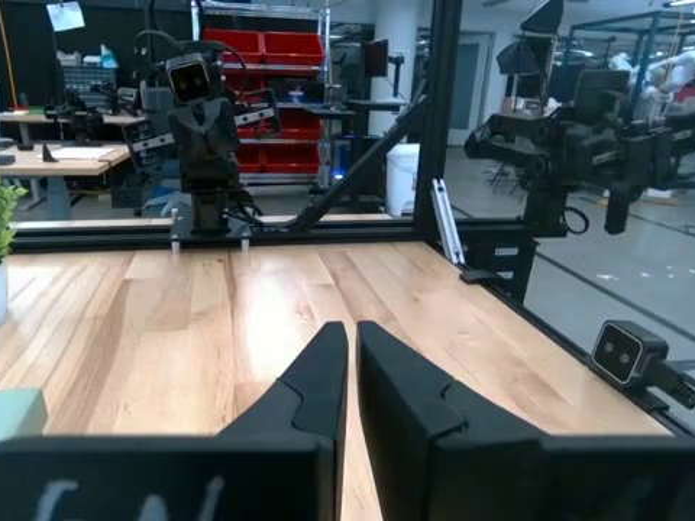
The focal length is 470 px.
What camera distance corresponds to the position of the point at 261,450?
1.40 inches

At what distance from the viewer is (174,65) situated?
0.526m

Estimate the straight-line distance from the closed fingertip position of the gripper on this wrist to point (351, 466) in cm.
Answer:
25.3

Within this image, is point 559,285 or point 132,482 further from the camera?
point 559,285

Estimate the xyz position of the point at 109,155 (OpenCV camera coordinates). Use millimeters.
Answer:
(-1057, -465, 1997)

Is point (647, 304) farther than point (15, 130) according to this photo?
No

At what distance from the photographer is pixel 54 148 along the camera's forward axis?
6.775 feet

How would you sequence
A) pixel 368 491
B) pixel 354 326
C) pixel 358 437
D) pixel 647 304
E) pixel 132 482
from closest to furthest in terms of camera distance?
pixel 132 482 < pixel 368 491 < pixel 358 437 < pixel 354 326 < pixel 647 304

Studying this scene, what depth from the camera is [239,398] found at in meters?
0.389

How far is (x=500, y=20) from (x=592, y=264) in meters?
2.374

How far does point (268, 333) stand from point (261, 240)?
0.302 m

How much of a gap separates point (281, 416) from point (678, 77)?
4.720 metres

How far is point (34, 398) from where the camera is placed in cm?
13.9

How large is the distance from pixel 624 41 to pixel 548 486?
4.776 metres

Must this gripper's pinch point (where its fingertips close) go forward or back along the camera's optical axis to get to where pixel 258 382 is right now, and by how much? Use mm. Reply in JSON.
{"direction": "forward", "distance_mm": 304}

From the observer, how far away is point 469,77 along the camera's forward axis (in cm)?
424.3

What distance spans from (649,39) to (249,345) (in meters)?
4.487

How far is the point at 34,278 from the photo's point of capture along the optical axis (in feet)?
1.916

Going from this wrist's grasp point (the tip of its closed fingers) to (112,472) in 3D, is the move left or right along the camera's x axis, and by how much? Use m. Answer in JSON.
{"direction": "left", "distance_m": 0.019}

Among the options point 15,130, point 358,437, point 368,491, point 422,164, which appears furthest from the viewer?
point 15,130

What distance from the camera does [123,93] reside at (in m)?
3.711

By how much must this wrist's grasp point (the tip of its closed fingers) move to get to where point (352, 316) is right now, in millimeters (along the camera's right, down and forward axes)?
(3, 45, 435)

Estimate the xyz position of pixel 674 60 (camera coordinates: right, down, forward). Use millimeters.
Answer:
(2475, -1527, 3763)

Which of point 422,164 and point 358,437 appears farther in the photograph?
point 422,164

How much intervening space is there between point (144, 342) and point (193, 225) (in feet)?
1.030

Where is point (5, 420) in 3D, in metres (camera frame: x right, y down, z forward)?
(-0.099, 0.046, 0.126)

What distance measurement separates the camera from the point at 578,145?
0.795 metres
